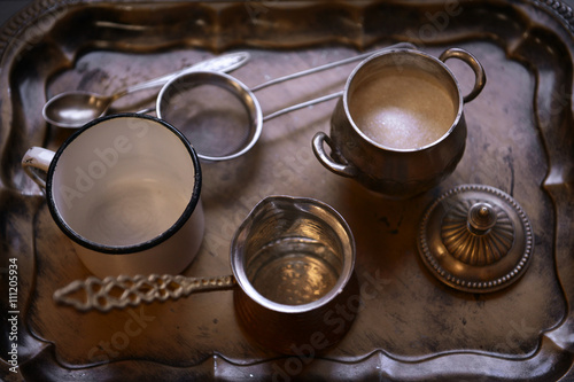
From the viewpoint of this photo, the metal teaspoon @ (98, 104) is 63.1 centimeters away.
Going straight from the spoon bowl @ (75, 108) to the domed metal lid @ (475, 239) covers 24.7 centimeters.
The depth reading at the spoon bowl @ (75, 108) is 62.8 centimeters.
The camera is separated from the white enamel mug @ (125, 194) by 60.6 centimeters.
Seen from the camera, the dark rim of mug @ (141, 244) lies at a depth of 54.6 centimeters.
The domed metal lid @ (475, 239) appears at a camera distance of 58.2 centimeters.
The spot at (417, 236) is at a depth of 59.9 centimeters.
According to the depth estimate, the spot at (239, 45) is 65.1 centimeters from the camera.
